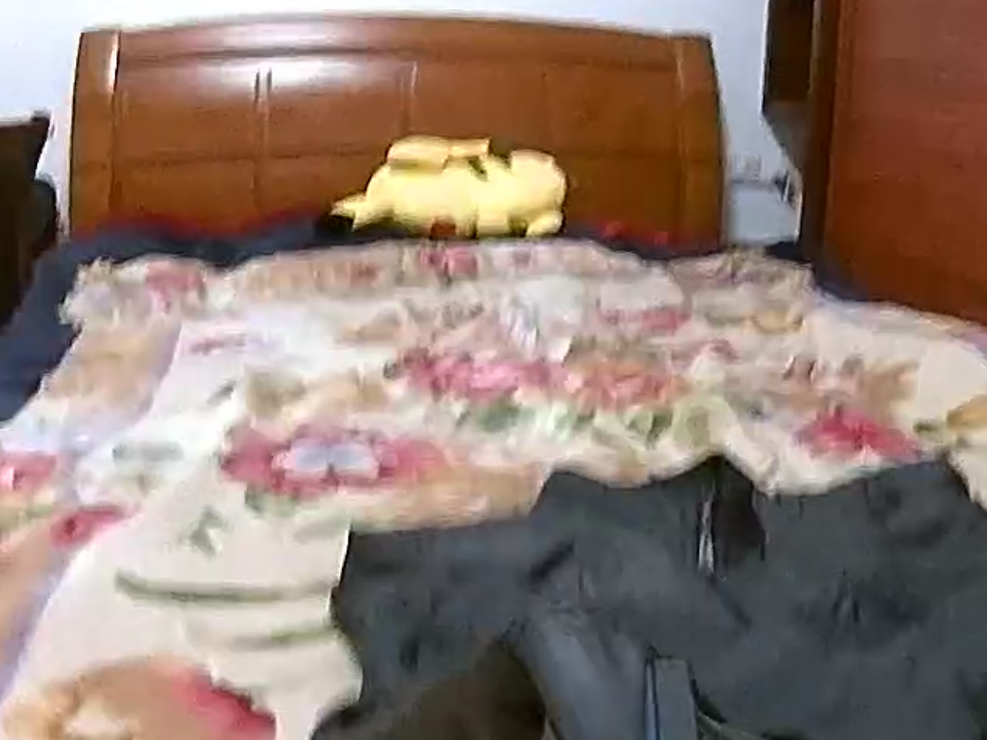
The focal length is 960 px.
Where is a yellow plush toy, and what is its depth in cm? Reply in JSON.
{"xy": [434, 185], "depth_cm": 169.3}
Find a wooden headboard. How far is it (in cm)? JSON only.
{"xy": [210, 123], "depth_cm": 168.9}
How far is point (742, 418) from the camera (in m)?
0.94
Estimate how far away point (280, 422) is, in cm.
87.5
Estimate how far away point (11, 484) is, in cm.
69.8
